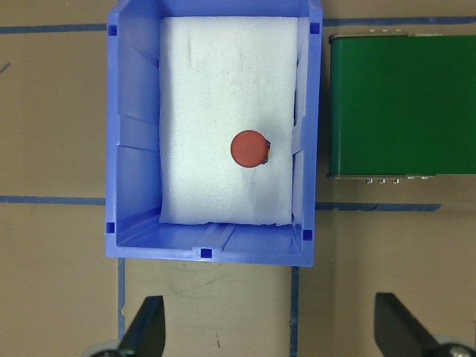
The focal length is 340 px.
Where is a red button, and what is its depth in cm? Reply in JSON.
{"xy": [250, 146], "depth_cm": 34.9}
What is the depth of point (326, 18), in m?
0.445
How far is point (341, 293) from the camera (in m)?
0.456
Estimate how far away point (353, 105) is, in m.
0.375
